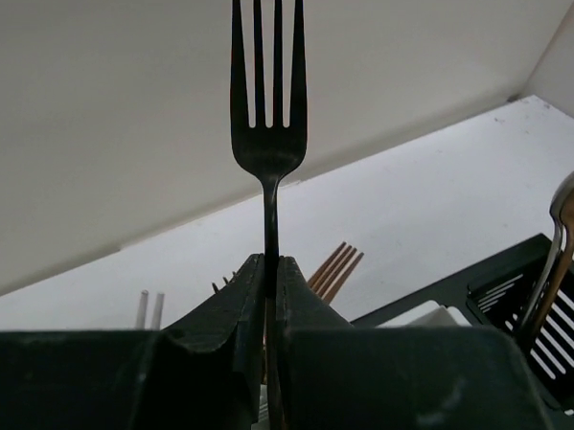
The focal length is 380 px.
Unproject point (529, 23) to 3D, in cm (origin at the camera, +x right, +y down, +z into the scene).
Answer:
(32.6, -25.7, 50.5)

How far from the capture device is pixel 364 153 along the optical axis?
0.513 metres

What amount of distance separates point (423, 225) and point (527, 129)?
27.2 centimetres

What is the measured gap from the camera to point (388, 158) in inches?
19.87

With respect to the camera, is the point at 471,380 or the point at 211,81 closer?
the point at 471,380

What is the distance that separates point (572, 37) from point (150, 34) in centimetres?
59.3

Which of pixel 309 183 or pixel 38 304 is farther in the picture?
pixel 309 183

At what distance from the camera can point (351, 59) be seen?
38.9 centimetres

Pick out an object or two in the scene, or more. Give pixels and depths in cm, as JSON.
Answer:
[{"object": "dark fork", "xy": [265, 131], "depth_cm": 13.6}]

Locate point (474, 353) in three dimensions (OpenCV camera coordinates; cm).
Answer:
(1.6, 1.2, 3.1)

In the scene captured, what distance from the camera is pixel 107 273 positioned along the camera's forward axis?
382mm

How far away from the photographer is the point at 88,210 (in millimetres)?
353

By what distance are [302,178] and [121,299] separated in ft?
0.824

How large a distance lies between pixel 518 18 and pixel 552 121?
0.574 ft

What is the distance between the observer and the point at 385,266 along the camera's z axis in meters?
0.395

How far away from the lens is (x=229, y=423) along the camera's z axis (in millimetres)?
74

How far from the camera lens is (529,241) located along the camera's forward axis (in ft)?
0.844

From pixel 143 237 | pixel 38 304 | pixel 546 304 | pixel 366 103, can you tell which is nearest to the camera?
pixel 546 304
